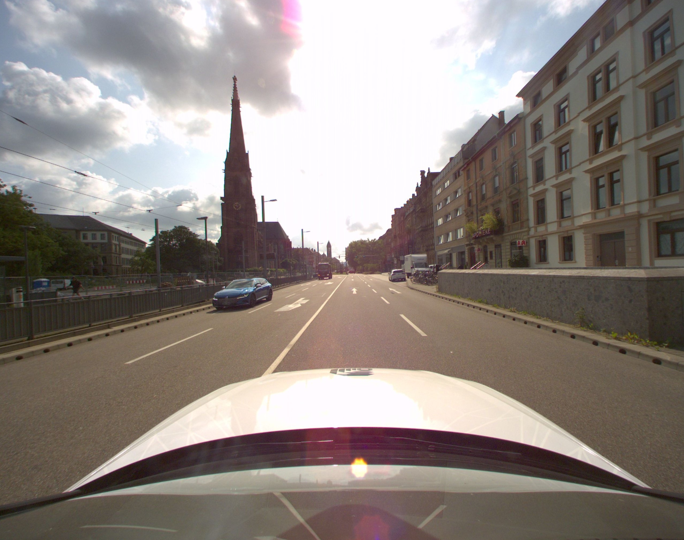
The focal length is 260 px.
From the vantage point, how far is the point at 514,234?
1004 inches

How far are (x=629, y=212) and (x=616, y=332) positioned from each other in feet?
50.9

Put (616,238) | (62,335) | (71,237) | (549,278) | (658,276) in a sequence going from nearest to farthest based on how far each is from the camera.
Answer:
(62,335), (658,276), (549,278), (616,238), (71,237)

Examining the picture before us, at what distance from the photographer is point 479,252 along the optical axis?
3289cm

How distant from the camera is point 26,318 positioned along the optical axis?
3.96 m

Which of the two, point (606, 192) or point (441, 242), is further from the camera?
point (441, 242)

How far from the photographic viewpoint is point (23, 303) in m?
3.93

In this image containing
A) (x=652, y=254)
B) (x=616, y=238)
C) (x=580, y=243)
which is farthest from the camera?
(x=580, y=243)

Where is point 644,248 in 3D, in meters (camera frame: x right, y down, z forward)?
(17.24, -1.19, 14.46)

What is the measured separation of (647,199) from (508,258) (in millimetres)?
11230

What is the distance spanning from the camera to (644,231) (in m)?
14.5

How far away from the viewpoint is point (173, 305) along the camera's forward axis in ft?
38.2

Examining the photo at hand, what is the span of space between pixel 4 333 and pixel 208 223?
43.7 ft

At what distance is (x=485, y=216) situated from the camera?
28053mm

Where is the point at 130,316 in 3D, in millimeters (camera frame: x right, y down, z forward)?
(-7555, 1642, 9468)

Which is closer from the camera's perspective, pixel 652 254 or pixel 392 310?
pixel 392 310

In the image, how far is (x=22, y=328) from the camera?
388 centimetres

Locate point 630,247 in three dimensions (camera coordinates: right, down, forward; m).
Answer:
(17.04, -1.33, 15.02)

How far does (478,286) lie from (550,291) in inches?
157

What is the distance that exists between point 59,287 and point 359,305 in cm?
929

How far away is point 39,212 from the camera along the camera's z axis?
188 ft

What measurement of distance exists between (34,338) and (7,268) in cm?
106

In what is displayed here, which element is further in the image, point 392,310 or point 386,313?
point 392,310
